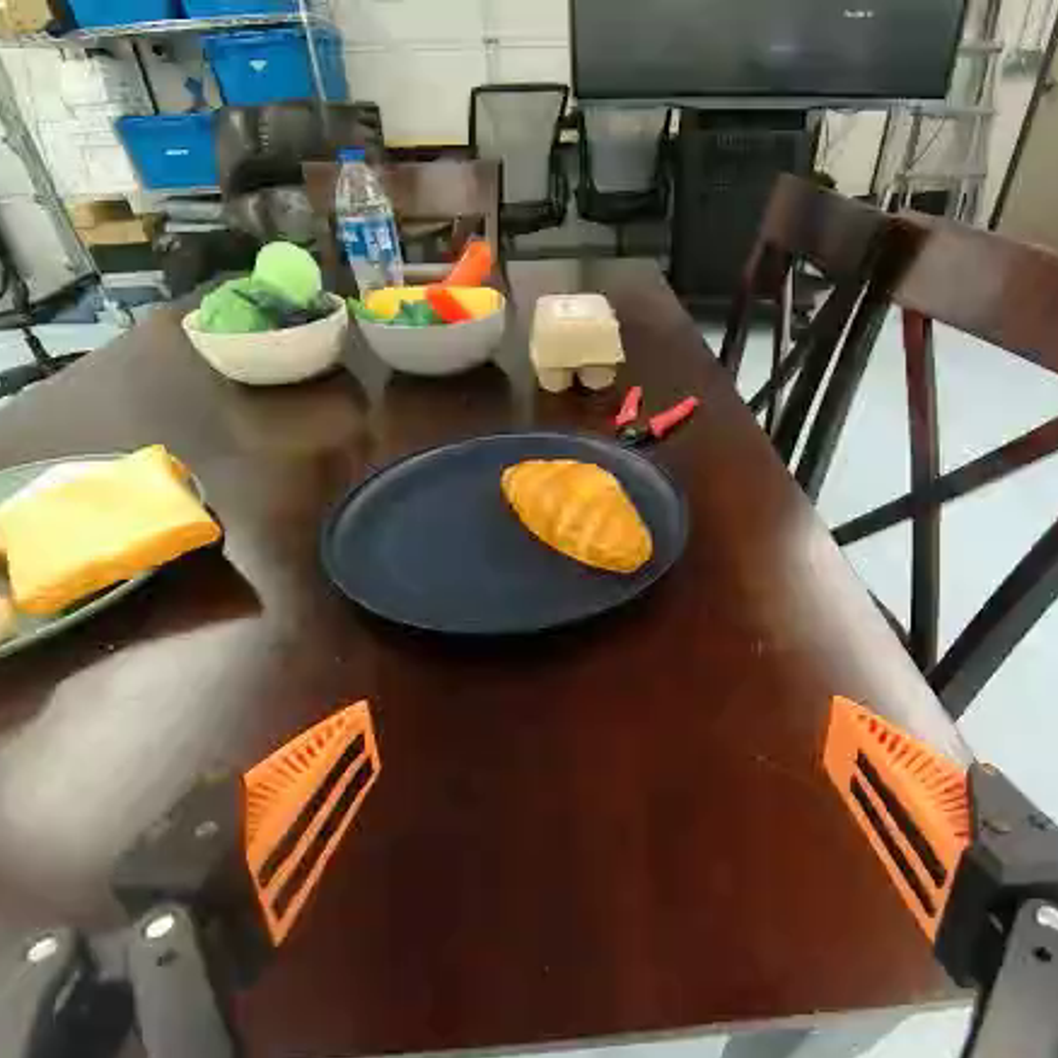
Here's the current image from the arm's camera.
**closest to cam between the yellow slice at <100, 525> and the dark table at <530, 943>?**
The dark table

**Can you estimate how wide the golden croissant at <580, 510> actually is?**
Approximately 6.3 cm

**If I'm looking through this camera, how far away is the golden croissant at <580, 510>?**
Approximately 38.0 cm

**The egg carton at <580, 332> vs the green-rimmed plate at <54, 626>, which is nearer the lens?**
The green-rimmed plate

